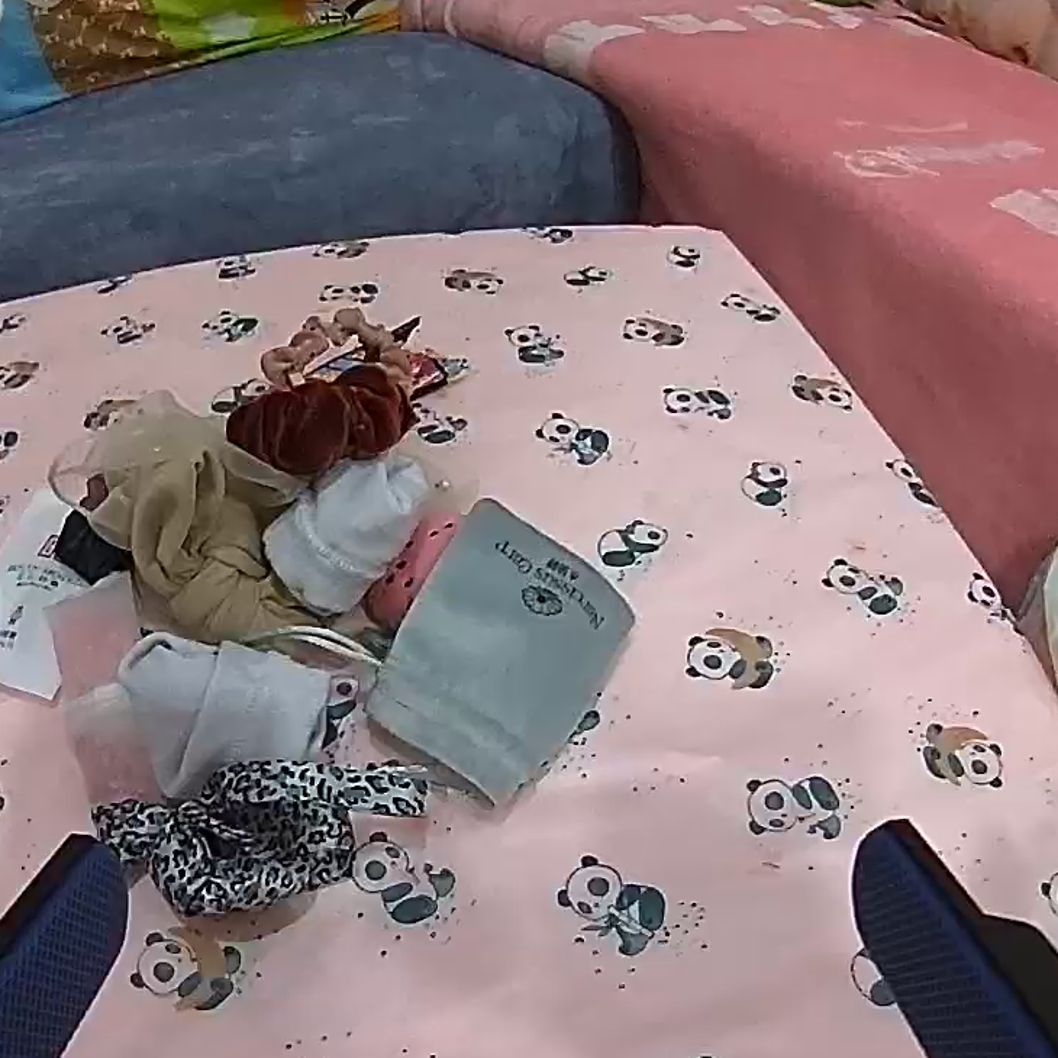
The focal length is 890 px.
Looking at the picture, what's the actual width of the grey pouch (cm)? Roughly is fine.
7 centimetres
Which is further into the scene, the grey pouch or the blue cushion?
the blue cushion
